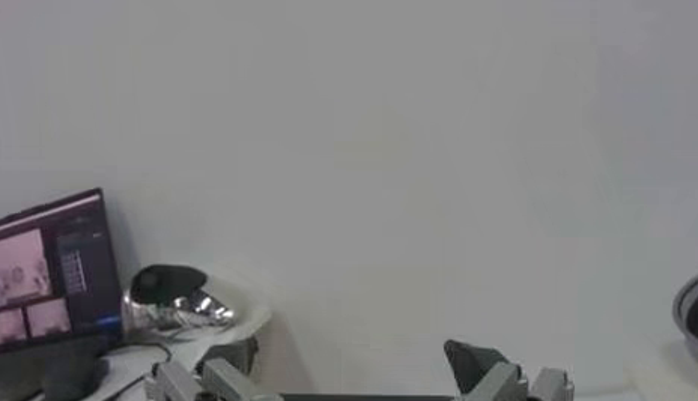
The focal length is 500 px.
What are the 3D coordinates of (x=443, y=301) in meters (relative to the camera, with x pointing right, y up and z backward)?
(0.134, -0.144, -0.703)

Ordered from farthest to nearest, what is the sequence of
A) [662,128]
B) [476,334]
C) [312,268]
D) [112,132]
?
[112,132] > [312,268] > [476,334] > [662,128]

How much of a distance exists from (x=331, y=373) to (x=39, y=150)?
0.662 m

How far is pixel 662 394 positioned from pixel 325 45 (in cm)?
58.5

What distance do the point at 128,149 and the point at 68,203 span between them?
0.501 feet

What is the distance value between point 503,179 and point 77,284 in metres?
0.736

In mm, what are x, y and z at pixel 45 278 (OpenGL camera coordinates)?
(-558, -144, -883)

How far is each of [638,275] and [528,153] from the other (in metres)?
0.206

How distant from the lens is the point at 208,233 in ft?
2.636

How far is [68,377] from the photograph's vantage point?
0.590m

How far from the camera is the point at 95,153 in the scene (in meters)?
0.855

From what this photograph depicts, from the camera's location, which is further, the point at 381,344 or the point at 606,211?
the point at 381,344

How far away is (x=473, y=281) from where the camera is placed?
689 millimetres

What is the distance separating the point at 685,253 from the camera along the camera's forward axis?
610 millimetres

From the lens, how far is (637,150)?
0.615 meters

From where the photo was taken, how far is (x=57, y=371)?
1.983 ft

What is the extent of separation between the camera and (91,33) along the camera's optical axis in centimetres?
83.4

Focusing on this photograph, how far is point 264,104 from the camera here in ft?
2.475

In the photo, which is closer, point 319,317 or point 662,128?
point 662,128

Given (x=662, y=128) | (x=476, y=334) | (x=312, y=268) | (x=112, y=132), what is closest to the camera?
(x=662, y=128)

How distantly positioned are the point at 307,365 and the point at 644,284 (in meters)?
0.491

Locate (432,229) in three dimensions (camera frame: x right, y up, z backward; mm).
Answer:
(117, -41, -698)

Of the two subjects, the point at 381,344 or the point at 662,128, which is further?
the point at 381,344
